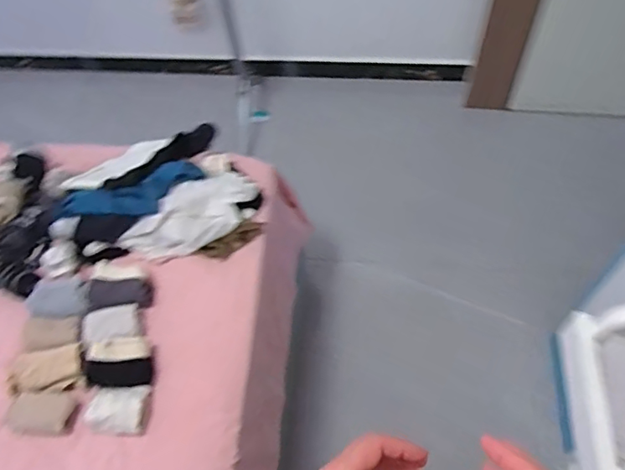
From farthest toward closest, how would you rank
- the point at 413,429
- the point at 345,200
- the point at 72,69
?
the point at 72,69, the point at 345,200, the point at 413,429

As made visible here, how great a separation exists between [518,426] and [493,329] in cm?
30.3

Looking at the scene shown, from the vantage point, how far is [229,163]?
1174 millimetres

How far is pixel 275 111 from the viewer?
199.5 centimetres

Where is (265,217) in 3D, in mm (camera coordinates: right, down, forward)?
(-98, -36, 1147)

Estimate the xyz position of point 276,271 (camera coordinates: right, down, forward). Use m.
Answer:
(-0.077, 0.077, 1.170)

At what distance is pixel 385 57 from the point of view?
2.006 metres

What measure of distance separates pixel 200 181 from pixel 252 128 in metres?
0.881

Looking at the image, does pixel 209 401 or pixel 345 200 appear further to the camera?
pixel 345 200

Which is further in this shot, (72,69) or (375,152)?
(72,69)

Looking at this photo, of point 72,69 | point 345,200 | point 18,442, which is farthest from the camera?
point 72,69

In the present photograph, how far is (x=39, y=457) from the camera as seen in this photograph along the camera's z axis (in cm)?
92.3

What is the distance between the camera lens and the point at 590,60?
1.732m

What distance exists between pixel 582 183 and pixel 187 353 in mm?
1410

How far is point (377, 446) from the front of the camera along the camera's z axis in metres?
0.428

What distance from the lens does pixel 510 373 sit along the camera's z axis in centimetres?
172.5

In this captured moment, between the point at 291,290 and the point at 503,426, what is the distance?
852 millimetres

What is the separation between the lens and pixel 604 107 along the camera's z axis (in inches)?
71.43

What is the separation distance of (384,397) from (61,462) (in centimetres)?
108.1

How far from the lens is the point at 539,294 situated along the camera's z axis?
69.56 inches

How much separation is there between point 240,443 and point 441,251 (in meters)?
1.147

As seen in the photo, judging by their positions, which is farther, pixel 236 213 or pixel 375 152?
pixel 375 152

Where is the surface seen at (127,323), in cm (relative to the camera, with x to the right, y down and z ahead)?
(-33.5, 16.0, 100.1)
